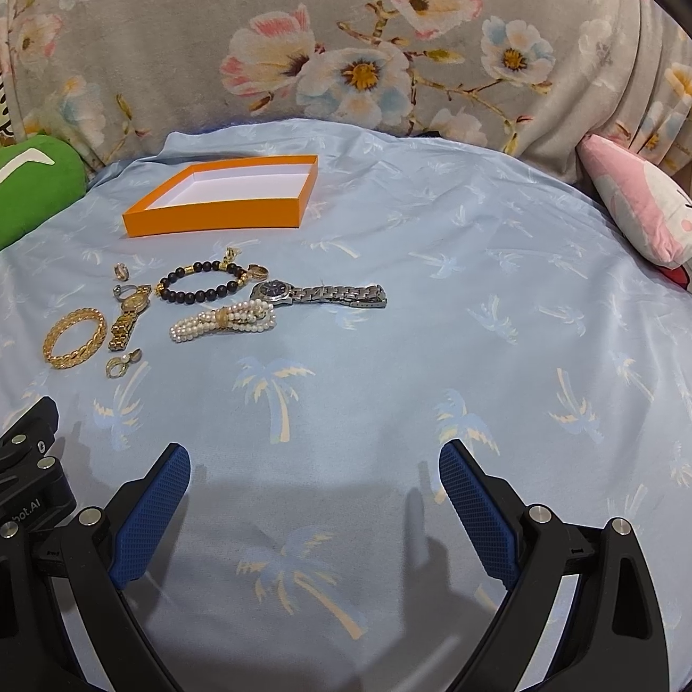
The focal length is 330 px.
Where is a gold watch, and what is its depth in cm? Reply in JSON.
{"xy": [130, 315], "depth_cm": 21.1}
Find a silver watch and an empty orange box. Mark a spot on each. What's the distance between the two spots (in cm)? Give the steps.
Silver watch: pixel (321, 293), depth: about 22.2 cm
Empty orange box: pixel (212, 221), depth: about 30.1 cm
Offset across the image: about 14.3 cm
Depth offset = 30.1 - 22.2 = 7.9 cm
Distance = sqrt(offset across the image^2 + depth offset^2) = sqrt(14.3^2 + 7.9^2) = 16.3 cm
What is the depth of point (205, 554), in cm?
11.1
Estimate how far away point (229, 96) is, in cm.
47.1
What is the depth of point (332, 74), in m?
0.44
